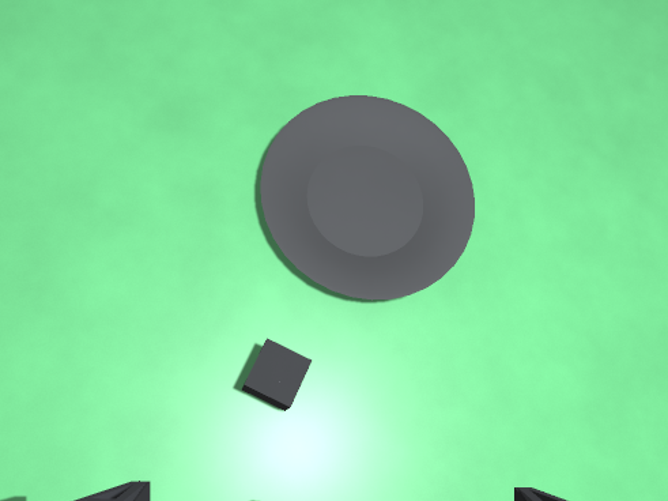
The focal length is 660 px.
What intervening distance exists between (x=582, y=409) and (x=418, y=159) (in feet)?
0.64

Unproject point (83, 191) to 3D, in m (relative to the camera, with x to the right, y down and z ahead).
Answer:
(-0.156, -0.037, 0.412)

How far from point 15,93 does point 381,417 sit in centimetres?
30.9

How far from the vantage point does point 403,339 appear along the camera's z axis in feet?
1.38

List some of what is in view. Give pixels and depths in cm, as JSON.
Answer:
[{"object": "block", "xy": [276, 375], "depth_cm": 37.2}, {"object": "plate", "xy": [368, 198], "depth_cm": 44.2}]

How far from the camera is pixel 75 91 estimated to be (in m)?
0.43

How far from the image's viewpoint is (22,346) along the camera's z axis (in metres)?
0.38

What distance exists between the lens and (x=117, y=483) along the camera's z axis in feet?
1.20

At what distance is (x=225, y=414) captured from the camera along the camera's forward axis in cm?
38.8

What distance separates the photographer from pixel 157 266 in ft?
1.33

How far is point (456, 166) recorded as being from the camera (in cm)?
44.8

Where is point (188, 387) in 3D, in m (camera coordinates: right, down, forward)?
(-0.085, 0.080, 0.389)

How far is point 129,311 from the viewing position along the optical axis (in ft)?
1.30

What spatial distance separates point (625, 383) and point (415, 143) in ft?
0.69

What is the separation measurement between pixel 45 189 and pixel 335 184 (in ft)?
0.60
